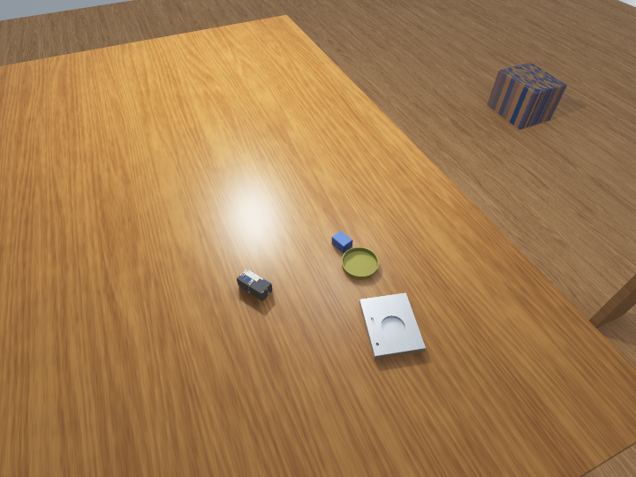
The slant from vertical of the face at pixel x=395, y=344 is 90°.
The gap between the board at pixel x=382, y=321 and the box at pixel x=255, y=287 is 16.3 cm.
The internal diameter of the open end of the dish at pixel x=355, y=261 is 6.9 cm.
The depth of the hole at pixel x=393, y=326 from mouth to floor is 0.7 cm.
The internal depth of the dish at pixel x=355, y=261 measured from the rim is 1.0 cm.
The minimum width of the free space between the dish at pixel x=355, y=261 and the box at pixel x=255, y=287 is 14.2 cm.
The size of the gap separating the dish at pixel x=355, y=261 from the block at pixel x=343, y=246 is 0.6 cm.
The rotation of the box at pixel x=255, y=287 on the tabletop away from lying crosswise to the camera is 35°.
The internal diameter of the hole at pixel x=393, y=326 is 4.2 cm.
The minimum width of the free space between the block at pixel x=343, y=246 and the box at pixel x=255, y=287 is 16.1 cm.
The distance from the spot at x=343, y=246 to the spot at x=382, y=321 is 17.4 cm.
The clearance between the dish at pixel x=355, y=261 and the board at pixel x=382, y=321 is 4.9 cm.
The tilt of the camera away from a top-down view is 41°.
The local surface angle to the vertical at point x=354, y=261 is 90°.
